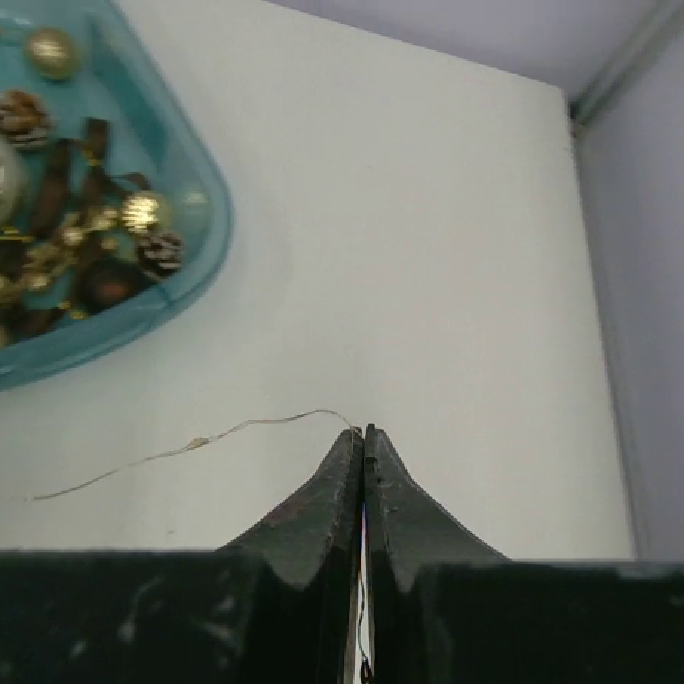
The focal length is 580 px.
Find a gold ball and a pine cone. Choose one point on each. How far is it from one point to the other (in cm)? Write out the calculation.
Gold ball: at (49, 45), depth ≈ 45.4 cm
Pine cone: at (17, 114), depth ≈ 41.8 cm
Gap across the image ≈ 7.0 cm
Depth gap = 45.4 - 41.8 = 3.6 cm
Straight-line distance = sqrt(gap across the image^2 + depth gap^2) = sqrt(7.0^2 + 3.6^2) = 7.9 cm
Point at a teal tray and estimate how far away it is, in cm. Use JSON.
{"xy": [119, 88], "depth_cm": 44.3}
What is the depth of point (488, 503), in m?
0.467
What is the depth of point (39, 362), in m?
0.327
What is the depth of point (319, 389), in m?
0.458
